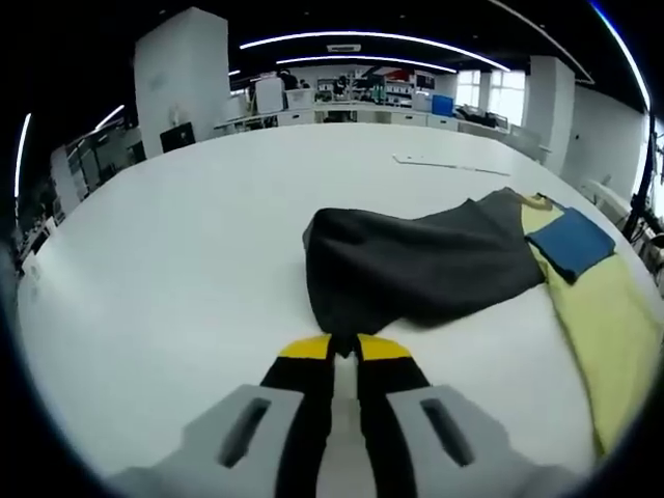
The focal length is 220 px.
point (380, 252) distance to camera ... 6.4 inches
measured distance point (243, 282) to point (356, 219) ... 4.1 inches
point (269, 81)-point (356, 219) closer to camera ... point (356, 219)
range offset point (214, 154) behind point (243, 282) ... 15.6 inches
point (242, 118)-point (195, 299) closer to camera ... point (195, 299)
